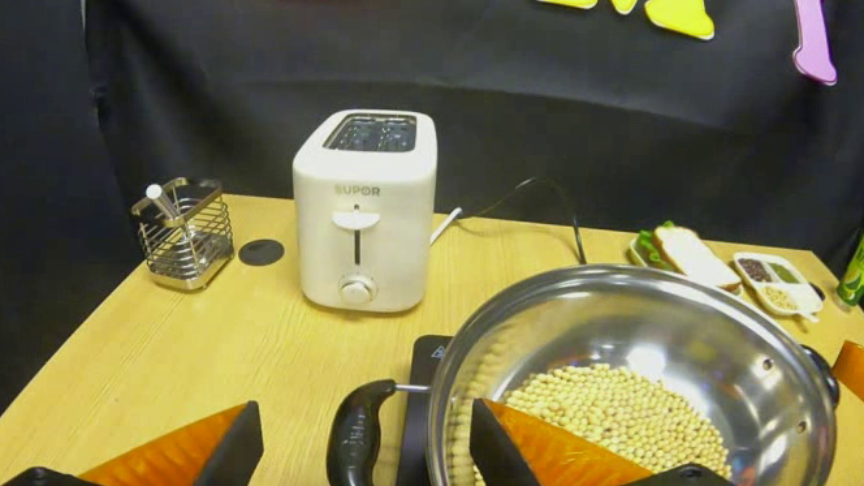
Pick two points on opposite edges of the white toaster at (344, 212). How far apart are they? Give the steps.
True span ~ 11.0 cm
Edges: (297, 212), (433, 212)
Span in the image = 433 - 297 = 136 px
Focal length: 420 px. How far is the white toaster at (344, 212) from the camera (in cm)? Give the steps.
Depth = focal length * true span / span in the image = 420 * 11.0 / 136 = 34.0 cm
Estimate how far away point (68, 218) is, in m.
0.550
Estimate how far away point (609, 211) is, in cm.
61.2
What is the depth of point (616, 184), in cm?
58.8
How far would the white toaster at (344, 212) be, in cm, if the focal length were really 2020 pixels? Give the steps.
Depth = focal length * true span / span in the image = 2020 * 11.0 / 136 = 163.4 cm
